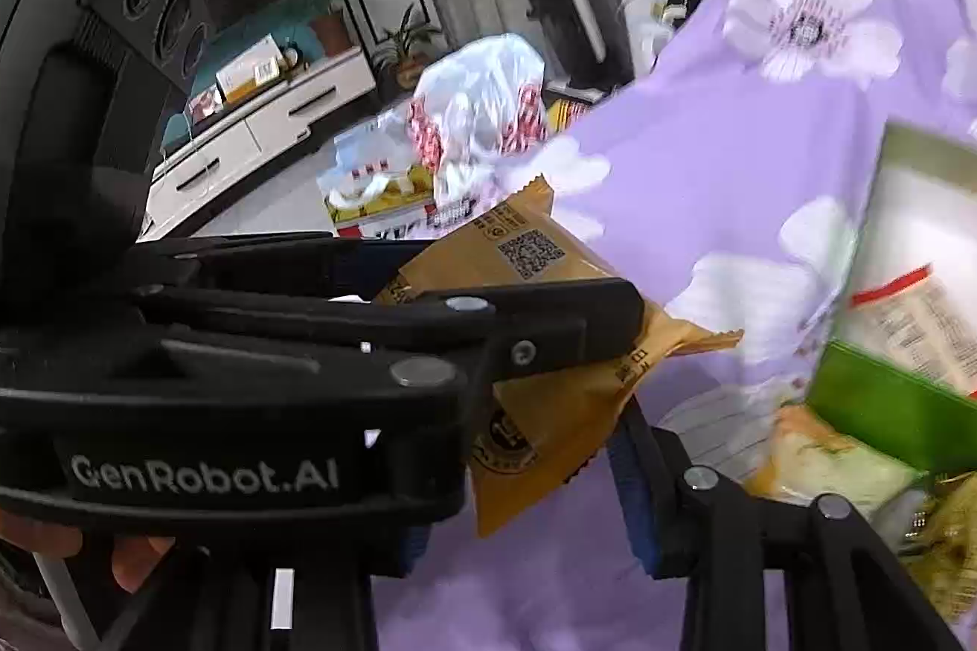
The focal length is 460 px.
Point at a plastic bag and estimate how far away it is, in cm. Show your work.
Location: (478, 103)
Edges: (413, 143), (541, 92)
Size in the image = √((541 - 413)² + (143 - 92)²) = 138 px
True size ≈ 22.5 cm
Distance = focal length · true size / size in the image = 460 · 22.5 / 138 = 75.0 cm
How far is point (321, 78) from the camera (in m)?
1.67
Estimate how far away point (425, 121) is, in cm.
70.0
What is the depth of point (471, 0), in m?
1.77
